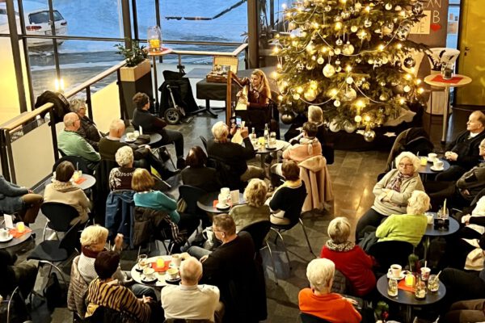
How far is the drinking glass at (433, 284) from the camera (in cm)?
520.7
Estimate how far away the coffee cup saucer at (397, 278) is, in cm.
531.6
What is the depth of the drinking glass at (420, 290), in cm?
514.1
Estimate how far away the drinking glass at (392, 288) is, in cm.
516.4
